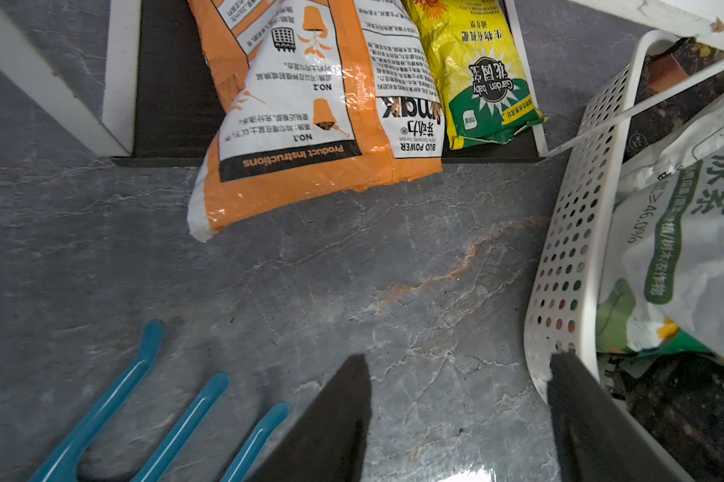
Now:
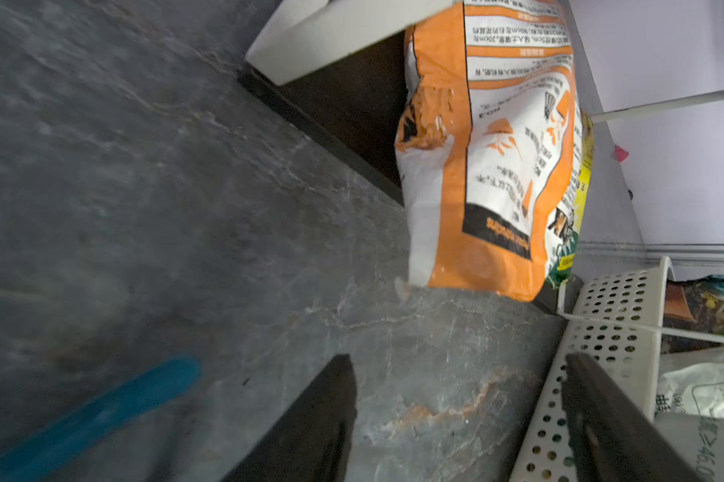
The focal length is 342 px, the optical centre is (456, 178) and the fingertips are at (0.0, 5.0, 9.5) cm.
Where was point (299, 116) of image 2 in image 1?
[167, 161]
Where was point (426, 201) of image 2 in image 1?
[198, 177]
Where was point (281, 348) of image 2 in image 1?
[247, 295]
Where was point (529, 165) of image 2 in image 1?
[289, 95]
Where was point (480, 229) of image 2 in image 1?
[240, 171]
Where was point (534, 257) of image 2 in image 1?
[367, 150]
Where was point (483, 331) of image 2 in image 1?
[448, 210]
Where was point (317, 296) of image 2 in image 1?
[259, 255]
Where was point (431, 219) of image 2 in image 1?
[199, 187]
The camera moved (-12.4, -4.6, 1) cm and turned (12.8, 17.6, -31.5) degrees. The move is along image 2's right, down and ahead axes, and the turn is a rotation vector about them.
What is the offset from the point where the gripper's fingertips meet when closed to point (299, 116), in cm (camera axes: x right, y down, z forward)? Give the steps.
In image 1: (167, 161)
Lens distortion: small
Without the rotation = (167, 161) rotated by (-12.8, -17.6, 31.5) degrees = (1, 8)
Disparity in x = 1 - 299 = -298 px
Pixels from centre = 1 - 456 = -455 px
Depth = (focal length * move right - pixels from centre * move ahead) / disparity = (342 * (-12.4) - (-455) * 1) / (-298) = (-4240.8 - (-455)) / (-298) = -3785.8 / (-298) = 12.7 cm
Right of the camera = (x - centre x) * depth / focal length = (299 - 456) * 12.7 / 342 = -5.8 cm
Down from the camera = (y - centre y) * depth / focal length = (116 - 178) * 12.7 / 342 = -2.3 cm
Offset = (right, down, depth) - fingertips = (-5.8, -2.3, 12.7) - (0.0, 5.0, 9.5) = (-5.8, -7.3, 3.2) cm
Would the fingertips close on that exact spot? no
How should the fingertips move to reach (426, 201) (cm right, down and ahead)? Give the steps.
In image 1: (198, 177)
Lens distortion: small
Without the rotation = (198, 177) rotated by (-12.8, -17.6, 31.5) degrees = (28, 49)
Disparity in x = 28 - 426 = -398 px
Pixels from centre = 28 - 456 = -428 px
Depth = (focal length * move right - pixels from centre * move ahead) / disparity = (342 * (-12.4) - (-428) * 1) / (-398) = (-4240.8 - (-428)) / (-398) = -3812.8 / (-398) = 9.6 cm
Right of the camera = (x - centre x) * depth / focal length = (426 - 456) * 9.6 / 342 = -0.8 cm
Down from the camera = (y - centre y) * depth / focal length = (201 - 178) * 9.6 / 342 = 0.6 cm
Offset = (right, down, depth) - fingertips = (-0.8, 0.6, 9.6) - (0.0, 5.0, 9.5) = (-0.8, -4.4, 0.1) cm
Would the fingertips close on that exact spot? no
